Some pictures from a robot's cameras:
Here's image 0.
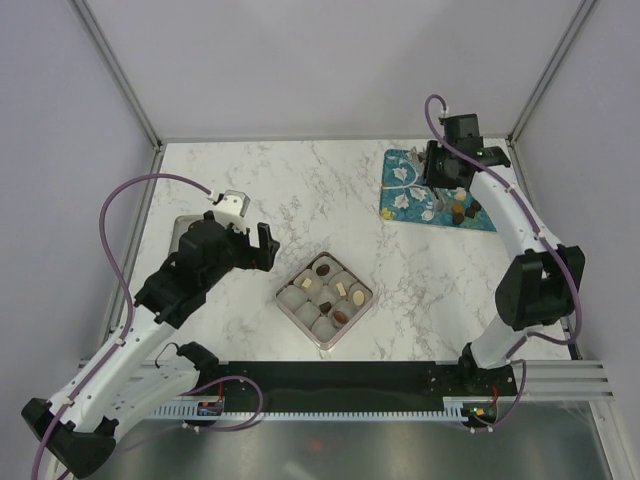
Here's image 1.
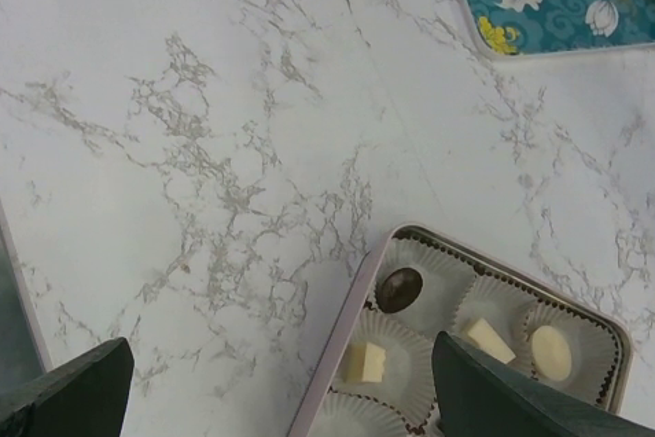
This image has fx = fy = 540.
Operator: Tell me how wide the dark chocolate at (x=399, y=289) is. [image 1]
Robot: 2.5 centimeters
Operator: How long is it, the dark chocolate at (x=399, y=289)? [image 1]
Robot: 3.8 centimeters
